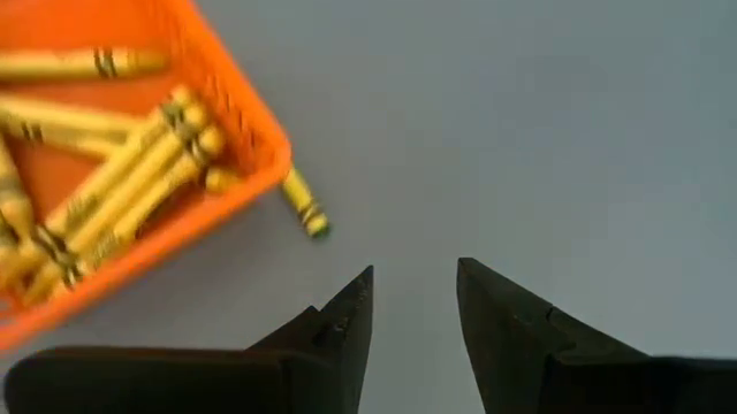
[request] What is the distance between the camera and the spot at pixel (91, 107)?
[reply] 14.8 cm
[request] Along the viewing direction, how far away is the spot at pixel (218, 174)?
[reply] 14.7 cm
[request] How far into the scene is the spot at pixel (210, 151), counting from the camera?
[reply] 13.9 cm
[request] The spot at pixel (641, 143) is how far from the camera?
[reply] 19.4 cm
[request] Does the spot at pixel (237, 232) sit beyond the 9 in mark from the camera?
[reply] no
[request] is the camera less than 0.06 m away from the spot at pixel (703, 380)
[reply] yes
